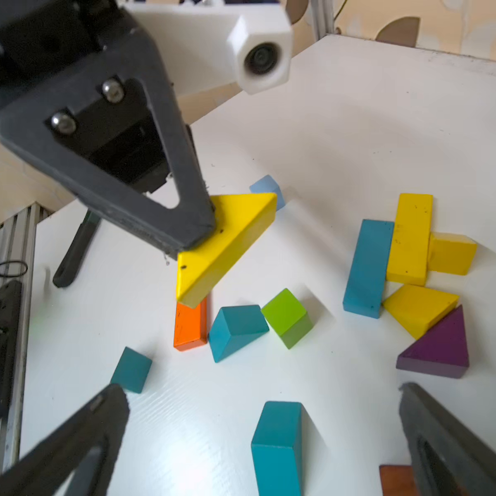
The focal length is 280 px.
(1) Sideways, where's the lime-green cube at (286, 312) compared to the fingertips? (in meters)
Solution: 0.022 right
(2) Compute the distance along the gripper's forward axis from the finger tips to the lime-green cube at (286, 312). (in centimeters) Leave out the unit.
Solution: 12.1
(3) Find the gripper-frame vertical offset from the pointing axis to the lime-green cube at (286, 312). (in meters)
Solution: 0.064 down
